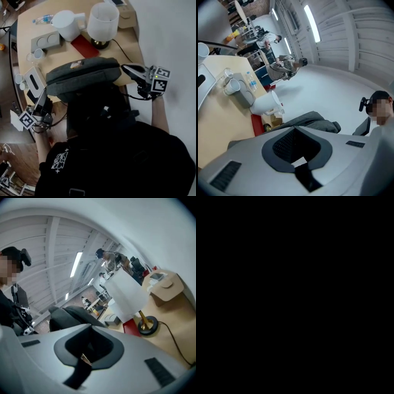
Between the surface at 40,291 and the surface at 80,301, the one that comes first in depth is the surface at 40,291.
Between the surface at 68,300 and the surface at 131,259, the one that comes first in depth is the surface at 131,259.
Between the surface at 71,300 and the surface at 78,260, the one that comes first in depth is the surface at 78,260.
